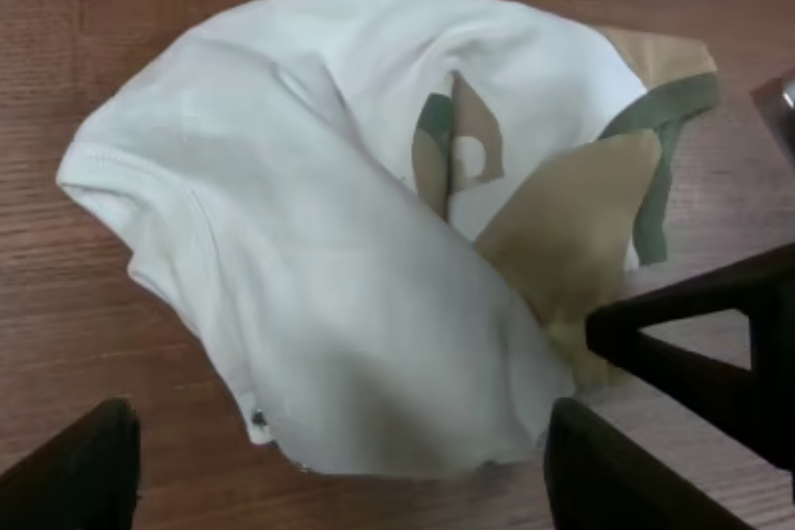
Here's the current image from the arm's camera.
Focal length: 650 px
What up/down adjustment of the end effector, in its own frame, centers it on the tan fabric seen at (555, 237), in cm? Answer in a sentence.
Move the gripper 5.5 centimetres down.
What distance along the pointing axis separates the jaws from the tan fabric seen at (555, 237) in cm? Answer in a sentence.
That'd be 15.6 centimetres.
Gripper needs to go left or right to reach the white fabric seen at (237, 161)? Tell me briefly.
Easy: left.
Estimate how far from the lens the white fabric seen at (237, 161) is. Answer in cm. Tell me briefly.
21.0 centimetres.
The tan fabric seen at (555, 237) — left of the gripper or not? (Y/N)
N
